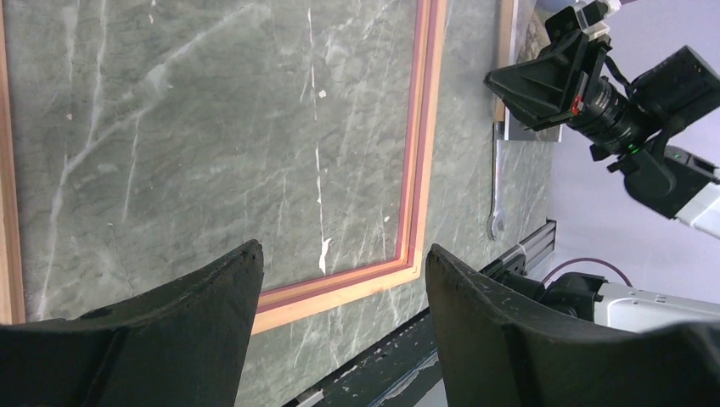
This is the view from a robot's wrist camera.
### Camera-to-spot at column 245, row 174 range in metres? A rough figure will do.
About 0.25 m.

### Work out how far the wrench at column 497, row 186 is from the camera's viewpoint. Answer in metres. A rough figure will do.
Somewhere near 0.55 m.

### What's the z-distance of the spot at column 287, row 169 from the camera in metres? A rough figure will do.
The depth is 0.28 m.

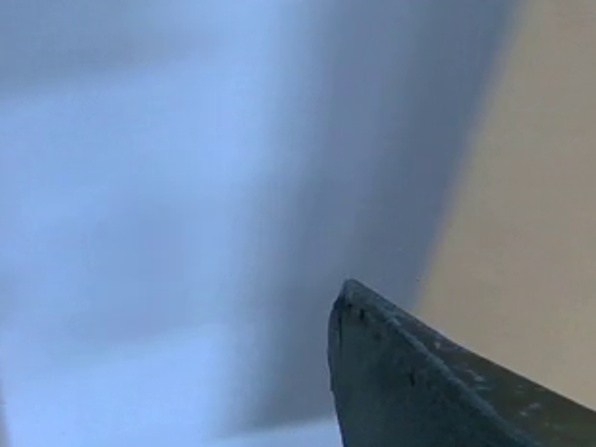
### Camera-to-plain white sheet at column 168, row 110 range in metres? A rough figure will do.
About 0.26 m.

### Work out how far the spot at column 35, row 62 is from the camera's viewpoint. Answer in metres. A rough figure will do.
Somewhere near 0.24 m.

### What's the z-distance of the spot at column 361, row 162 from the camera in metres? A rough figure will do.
The depth is 0.31 m.

